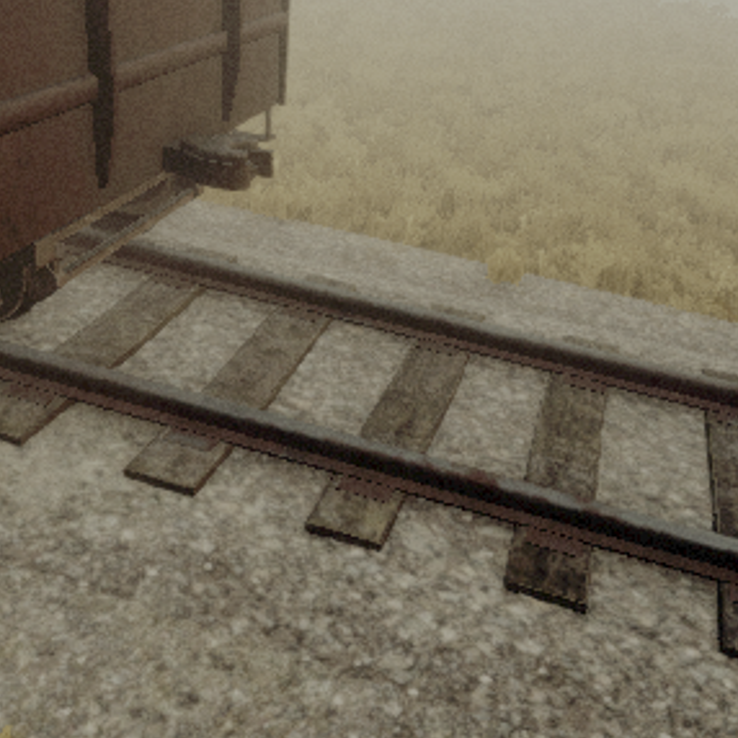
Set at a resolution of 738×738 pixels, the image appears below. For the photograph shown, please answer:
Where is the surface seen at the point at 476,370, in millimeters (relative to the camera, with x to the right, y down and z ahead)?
(727, -7, 5488)

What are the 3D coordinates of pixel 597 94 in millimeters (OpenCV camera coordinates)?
(3899, -4696, 13551)

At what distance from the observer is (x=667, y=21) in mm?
21923

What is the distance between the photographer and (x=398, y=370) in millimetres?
5308

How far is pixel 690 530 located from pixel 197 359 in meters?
3.07

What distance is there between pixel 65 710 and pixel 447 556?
175 cm

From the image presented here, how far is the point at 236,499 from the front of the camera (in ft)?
14.0

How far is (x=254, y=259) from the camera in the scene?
21.6ft

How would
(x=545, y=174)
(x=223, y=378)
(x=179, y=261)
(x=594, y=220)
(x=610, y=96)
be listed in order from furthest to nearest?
(x=610, y=96) → (x=545, y=174) → (x=594, y=220) → (x=179, y=261) → (x=223, y=378)

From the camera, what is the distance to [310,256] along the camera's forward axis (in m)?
7.06

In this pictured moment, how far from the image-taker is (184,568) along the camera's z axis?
3.95 meters

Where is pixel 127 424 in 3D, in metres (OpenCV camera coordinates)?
(-1.32, 0.29, 4.70)

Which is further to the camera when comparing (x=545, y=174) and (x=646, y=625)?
(x=545, y=174)

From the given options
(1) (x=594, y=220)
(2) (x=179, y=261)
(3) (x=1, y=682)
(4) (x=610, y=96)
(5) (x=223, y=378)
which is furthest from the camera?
(4) (x=610, y=96)

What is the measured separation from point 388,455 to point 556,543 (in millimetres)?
945

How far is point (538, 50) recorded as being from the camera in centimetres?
1638

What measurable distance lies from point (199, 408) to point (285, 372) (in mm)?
767

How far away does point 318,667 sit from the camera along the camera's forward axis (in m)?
3.67

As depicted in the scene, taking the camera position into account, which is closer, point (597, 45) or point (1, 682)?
point (1, 682)

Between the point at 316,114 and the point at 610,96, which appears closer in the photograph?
the point at 316,114

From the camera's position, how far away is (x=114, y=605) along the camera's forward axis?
12.7 ft

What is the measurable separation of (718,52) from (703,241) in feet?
37.4

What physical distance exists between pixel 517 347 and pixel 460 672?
2466mm
